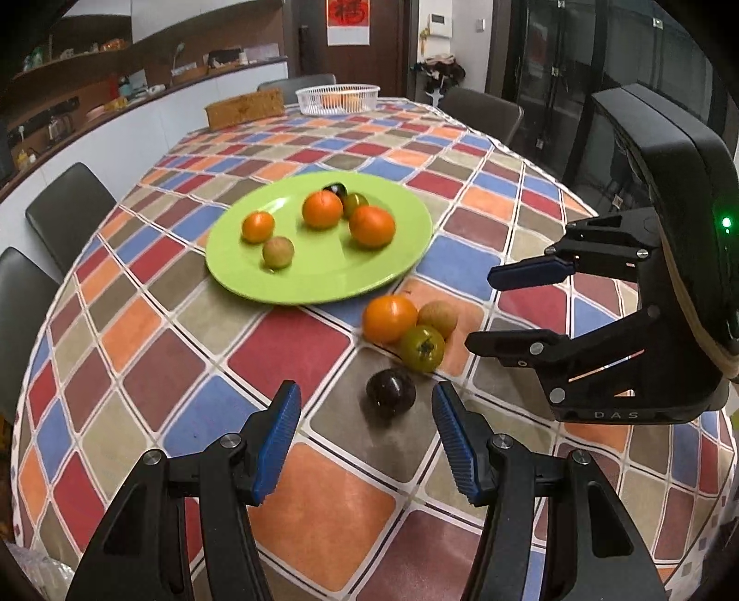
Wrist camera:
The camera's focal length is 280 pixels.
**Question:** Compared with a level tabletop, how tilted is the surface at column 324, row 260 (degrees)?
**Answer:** ~1 deg

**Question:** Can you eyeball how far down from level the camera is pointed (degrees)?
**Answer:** ~49 deg

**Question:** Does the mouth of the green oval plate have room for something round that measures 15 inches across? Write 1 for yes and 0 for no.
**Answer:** 0

